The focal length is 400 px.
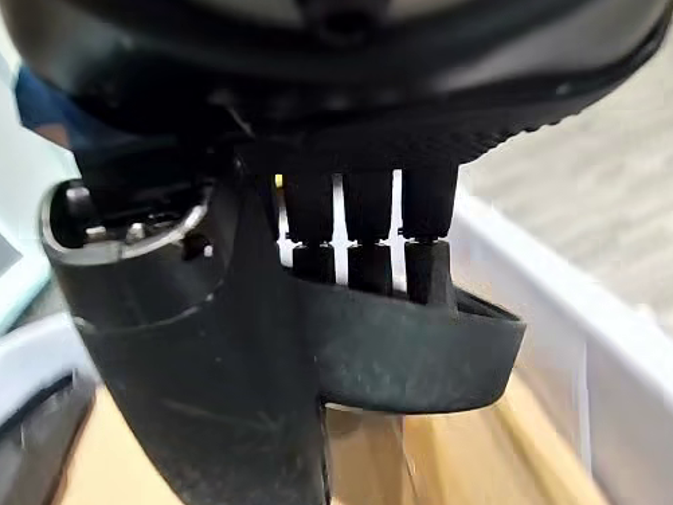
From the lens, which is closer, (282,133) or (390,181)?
(282,133)

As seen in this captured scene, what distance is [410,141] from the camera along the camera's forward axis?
68 mm

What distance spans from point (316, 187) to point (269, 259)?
0.101 feet

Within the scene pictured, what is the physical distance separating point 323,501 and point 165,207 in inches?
2.70

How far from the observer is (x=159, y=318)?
0.190ft

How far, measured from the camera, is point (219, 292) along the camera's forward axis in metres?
0.06

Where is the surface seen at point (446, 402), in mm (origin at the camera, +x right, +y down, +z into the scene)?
(25, 35, 92)

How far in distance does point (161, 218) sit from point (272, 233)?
0.057ft

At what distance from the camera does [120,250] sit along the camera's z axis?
0.181 feet

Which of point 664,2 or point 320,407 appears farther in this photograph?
point 320,407

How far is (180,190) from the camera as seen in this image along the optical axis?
6.0 cm

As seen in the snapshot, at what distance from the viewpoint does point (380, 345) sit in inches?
3.22

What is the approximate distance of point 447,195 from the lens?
0.10 meters

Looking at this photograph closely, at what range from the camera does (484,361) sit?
9.6 centimetres

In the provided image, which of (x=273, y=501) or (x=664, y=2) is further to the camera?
(x=273, y=501)

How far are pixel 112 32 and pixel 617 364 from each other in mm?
220

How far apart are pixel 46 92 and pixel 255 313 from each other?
4.3 centimetres

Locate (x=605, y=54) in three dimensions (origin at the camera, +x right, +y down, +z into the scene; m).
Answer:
(0.035, -0.026, 0.055)

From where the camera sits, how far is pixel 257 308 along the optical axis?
0.06 m

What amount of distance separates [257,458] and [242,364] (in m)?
0.02

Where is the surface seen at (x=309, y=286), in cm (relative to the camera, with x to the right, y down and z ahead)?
(-0.5, 0.6, 7.4)
